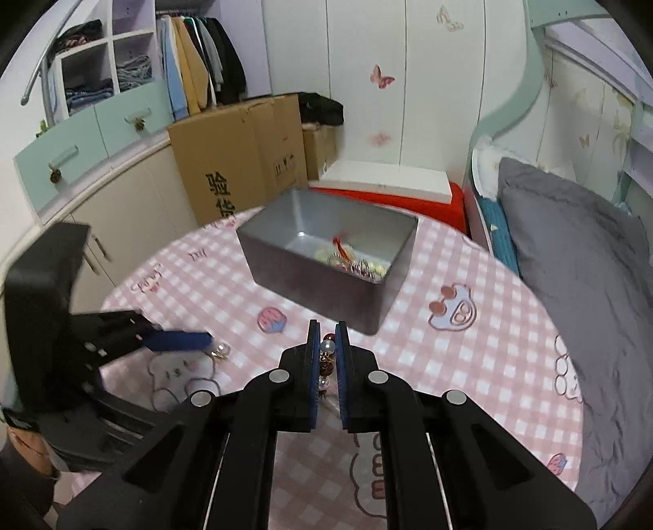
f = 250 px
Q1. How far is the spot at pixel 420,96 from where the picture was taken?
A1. About 38.6 in.

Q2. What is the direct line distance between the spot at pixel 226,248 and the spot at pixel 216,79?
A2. About 45.2 in.

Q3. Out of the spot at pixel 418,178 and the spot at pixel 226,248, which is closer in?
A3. The spot at pixel 226,248.

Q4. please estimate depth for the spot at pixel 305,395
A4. About 2.7 in.

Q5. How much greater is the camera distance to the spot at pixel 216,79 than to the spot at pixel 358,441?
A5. About 30.0 in.

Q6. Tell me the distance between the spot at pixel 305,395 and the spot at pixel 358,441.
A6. About 4.5 in.

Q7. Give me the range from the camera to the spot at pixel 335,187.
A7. About 45.6 in.

